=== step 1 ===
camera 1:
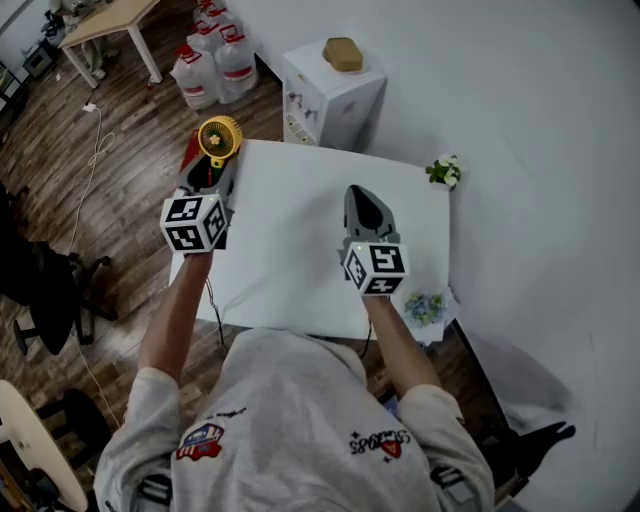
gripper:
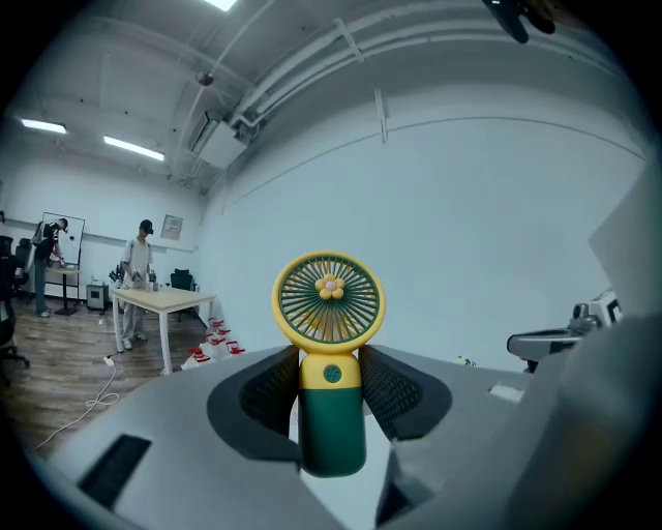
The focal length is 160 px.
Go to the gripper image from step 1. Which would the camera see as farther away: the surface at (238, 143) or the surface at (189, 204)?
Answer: surface at (189, 204)
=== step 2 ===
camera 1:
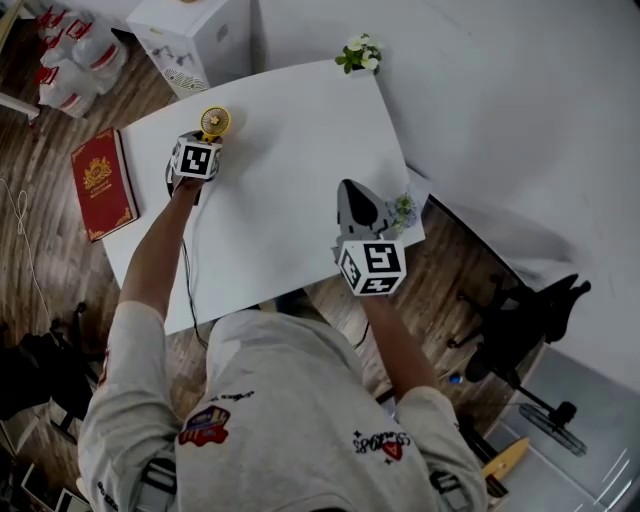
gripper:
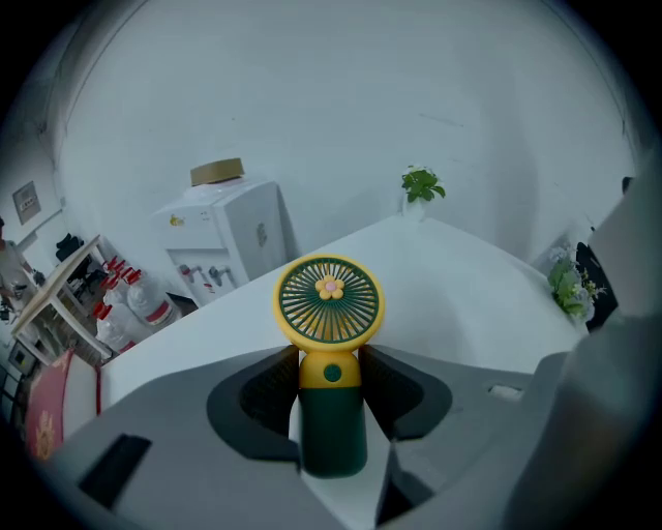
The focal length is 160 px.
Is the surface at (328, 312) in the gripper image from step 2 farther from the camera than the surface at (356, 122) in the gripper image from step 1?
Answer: No
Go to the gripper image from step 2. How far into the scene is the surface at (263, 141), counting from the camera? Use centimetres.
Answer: 40
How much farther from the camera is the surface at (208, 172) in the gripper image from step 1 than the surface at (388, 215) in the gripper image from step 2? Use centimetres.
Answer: 205
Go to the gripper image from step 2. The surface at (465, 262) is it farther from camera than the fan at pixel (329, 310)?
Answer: Yes
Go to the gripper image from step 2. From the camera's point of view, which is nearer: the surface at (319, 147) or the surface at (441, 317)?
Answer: surface at (441, 317)
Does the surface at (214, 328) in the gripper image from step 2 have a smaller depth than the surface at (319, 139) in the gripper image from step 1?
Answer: Yes
